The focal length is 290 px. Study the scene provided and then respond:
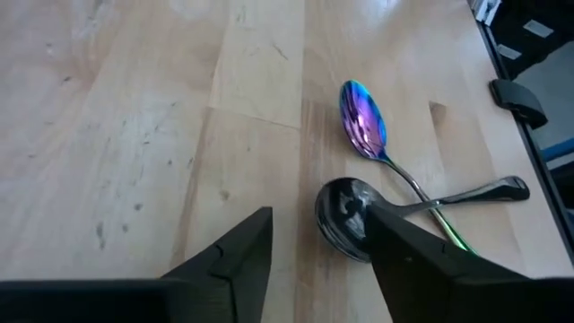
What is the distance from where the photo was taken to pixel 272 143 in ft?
0.454

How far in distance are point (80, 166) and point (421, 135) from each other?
6.94 inches

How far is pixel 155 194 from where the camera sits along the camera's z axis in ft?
0.360

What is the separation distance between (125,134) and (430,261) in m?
0.115

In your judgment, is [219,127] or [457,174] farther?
[457,174]

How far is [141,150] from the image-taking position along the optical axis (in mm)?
115

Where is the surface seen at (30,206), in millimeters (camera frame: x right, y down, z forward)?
(-85, 14, 94)

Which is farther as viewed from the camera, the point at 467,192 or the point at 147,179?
the point at 467,192

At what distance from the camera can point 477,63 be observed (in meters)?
0.251

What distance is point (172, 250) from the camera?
0.339ft

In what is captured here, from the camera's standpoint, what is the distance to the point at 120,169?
4.30 inches

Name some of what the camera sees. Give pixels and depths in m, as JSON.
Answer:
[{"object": "shiny silver metal spoon", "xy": [350, 218], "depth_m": 0.113}, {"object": "iridescent purple spoon", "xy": [363, 121], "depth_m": 0.148}]

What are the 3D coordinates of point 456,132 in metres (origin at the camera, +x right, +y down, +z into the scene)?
(0.113, -0.022, 0.195)

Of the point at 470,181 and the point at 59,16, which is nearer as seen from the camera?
the point at 59,16

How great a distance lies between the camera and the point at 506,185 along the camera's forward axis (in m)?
0.183

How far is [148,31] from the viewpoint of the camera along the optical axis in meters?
0.141

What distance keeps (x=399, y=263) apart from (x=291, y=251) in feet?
0.167

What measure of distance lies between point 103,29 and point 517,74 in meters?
0.572
